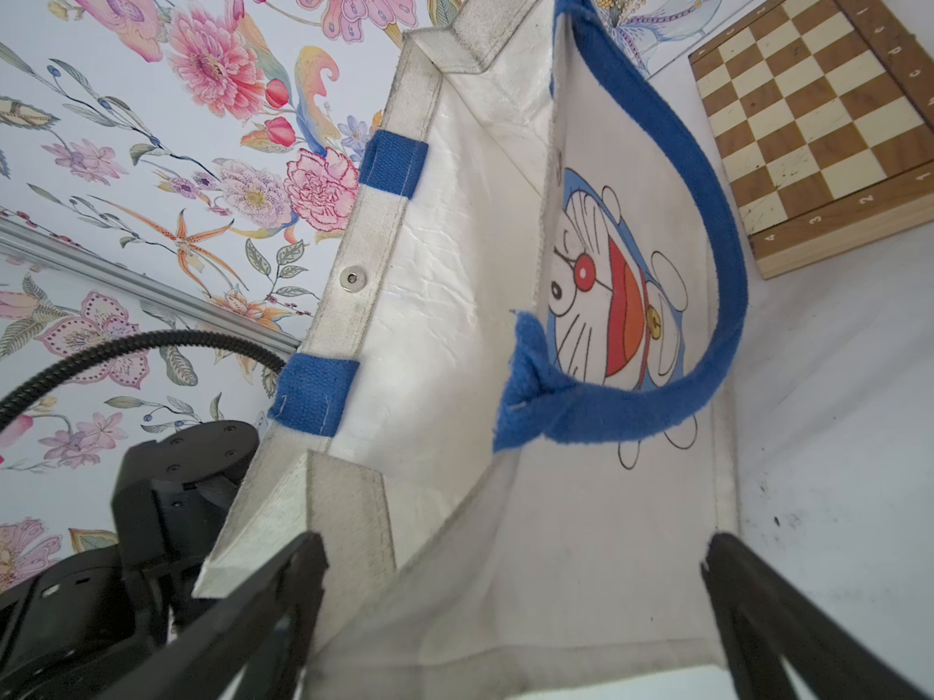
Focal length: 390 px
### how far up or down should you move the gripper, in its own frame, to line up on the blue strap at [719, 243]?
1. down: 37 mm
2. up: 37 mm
2. up: 37 mm

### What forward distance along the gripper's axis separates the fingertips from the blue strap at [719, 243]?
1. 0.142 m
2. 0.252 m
1. 0.142 m

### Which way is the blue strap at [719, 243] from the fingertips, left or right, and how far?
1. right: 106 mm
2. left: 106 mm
1. right: 106 mm

